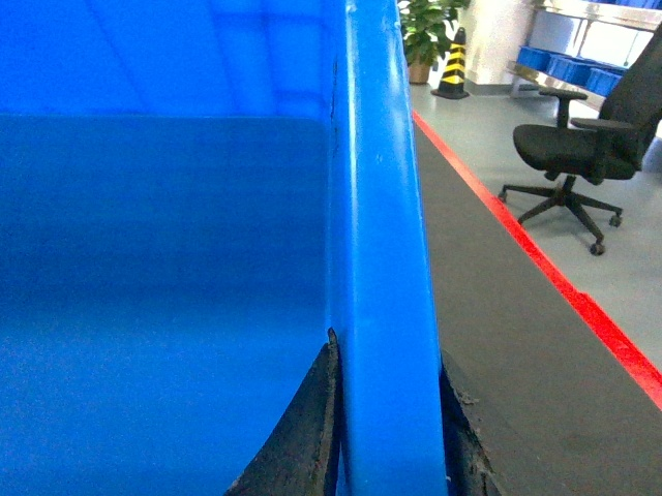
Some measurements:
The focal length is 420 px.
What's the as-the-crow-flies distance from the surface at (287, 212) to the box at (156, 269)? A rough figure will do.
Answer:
The distance is about 81 millimetres.
